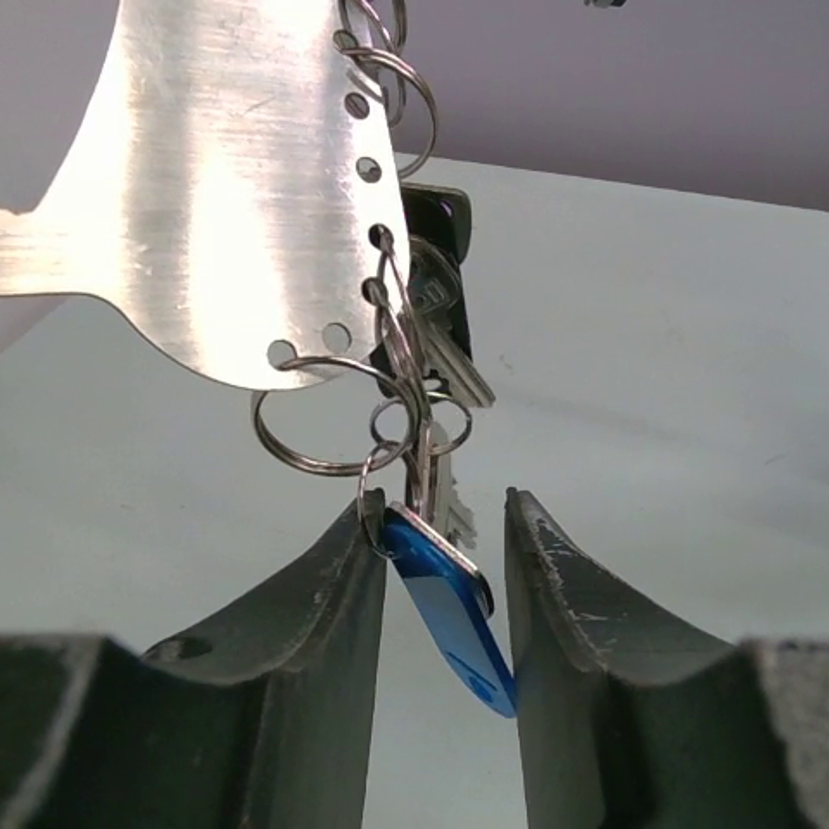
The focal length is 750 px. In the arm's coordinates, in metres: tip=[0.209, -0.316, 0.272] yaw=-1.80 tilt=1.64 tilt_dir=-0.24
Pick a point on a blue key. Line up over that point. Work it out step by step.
Blue key: pixel (446, 586)
Where the gripper would land: below the picture
Offset right in the picture ≈ 0.002 m
Offset up in the picture ≈ -0.021 m (as if seen from straight overhead; perspective puts the point's pixel above the landing spot)
Picture right, in the arm's axes = (cos(yaw), sin(yaw)) = (cos(-1.80), sin(-1.80)) = (-0.227, -0.974)
Picture up, in the arm's axes = (-sin(yaw), cos(yaw)) = (0.974, -0.227)
Move = offset right × picture right + offset up × picture up = 0.002 × (-0.227, -0.974) + (-0.021) × (0.974, -0.227) = (-0.021, 0.003) m
Goal = tip + move = (0.209, -0.316) + (-0.021, 0.003) = (0.188, -0.313) m
Distance to move = √((-0.021)² + 0.003²) = 0.021 m
Already lined up (within 0.02 m)? 0.021 ≥ 0.02, so no
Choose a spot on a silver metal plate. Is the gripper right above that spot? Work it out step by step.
Silver metal plate: pixel (177, 171)
Where the gripper would land: below the picture
Offset right in the picture ≈ -0.026 m
Offset up in the picture ≈ 0.004 m
Picture right, in the arm's axes = (cos(yaw), sin(yaw)) = (cos(-1.80), sin(-1.80)) = (-0.227, -0.974)
Picture up, in the arm's axes = (-sin(yaw), cos(yaw)) = (0.974, -0.227)
Move = offset right × picture right + offset up × picture up = -0.026 × (-0.227, -0.974) + 0.004 × (0.974, -0.227) = (0.010, 0.024) m
Goal = tip + move = (0.209, -0.316) + (0.010, 0.024) = (0.219, -0.292) m
Distance to move = √(0.010² + 0.024²) = 0.026 m
Lined up (within 0.02 m)? 0.026 ≥ 0.02, so no
